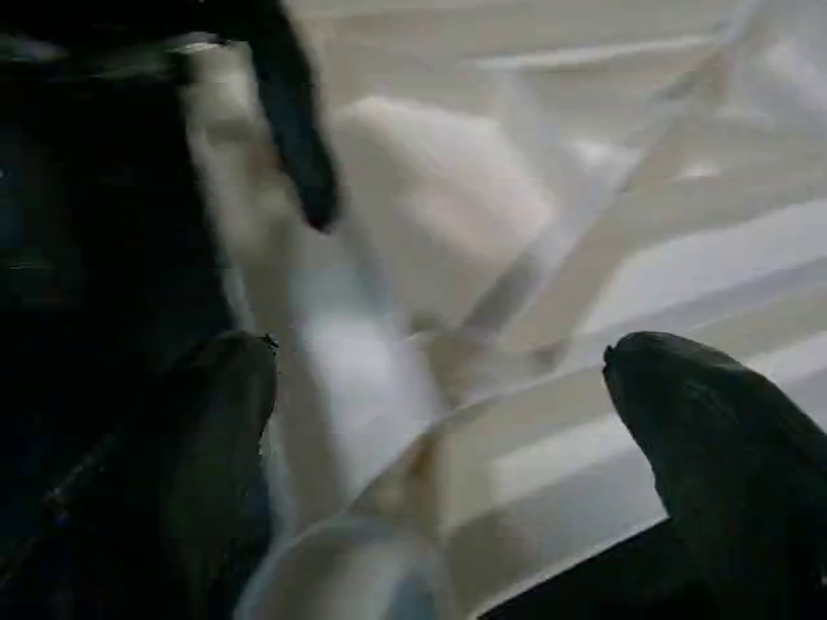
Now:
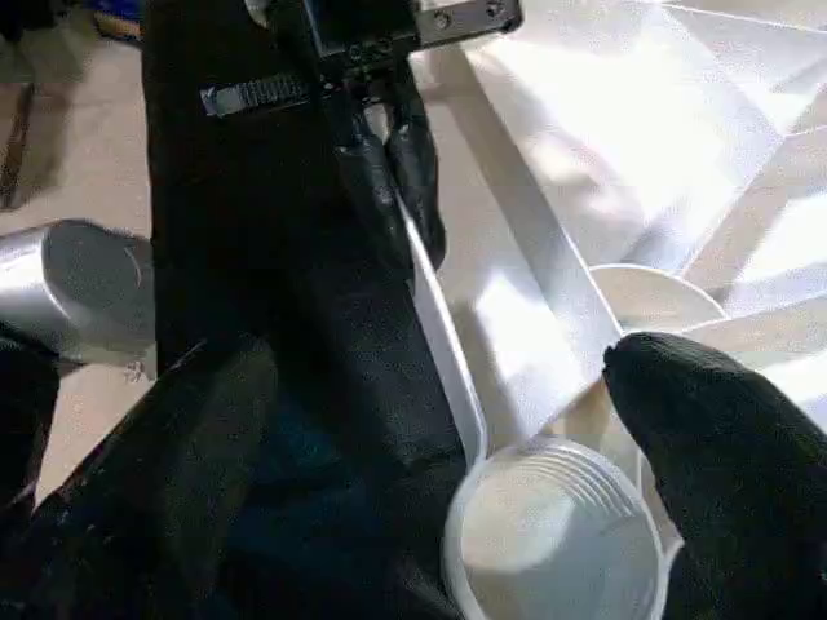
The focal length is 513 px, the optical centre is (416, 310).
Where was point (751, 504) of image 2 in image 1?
on the gripper
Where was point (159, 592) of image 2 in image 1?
on the gripper
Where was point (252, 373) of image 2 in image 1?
on the gripper
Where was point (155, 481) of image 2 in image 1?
on the gripper
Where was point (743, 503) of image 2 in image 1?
on the gripper
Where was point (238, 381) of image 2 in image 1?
on the gripper
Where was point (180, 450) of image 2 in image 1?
on the gripper
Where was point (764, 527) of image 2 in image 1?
on the gripper
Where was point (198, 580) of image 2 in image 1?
on the gripper
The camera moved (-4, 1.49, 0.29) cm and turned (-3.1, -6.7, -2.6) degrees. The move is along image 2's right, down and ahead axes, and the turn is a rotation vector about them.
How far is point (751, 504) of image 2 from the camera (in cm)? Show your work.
Same point in image 1: it moves with the camera, so can't triangulate
Depth by eye ~ 6.2 cm
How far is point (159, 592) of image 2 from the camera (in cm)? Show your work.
Same point in image 1: it moves with the camera, so can't triangulate
Depth by eye ~ 5.8 cm
